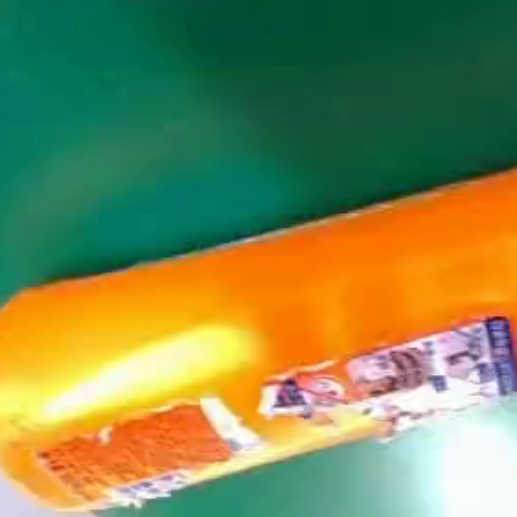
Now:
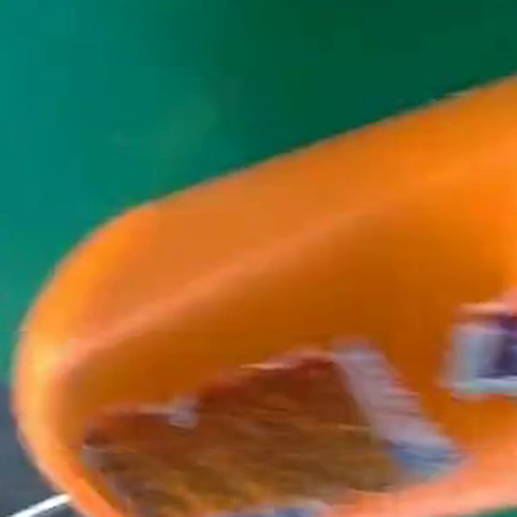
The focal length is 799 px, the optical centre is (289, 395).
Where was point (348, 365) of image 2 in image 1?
[204, 405]
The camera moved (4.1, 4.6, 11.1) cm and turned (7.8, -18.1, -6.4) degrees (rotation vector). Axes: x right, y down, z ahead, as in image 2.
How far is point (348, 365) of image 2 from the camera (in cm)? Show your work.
In image 1: (204, 405)
Lens distortion: small
Corrected for the turn = (204, 405) rotated by (-7.8, 18.1, 6.4) degrees = (453, 521)
Shift in y = 521 − 365 = 156 px
Pixels from centre = 521 − 395 = 126 px
Depth = (focal length × move down − pixels from centre × move ahead) ÷ shift = (799 × 4.6 − 126 × 11.1) ÷ 156 = (3675.4 − 1398.6) ÷ 156 = 2276.8 ÷ 156 = 14.6 cm
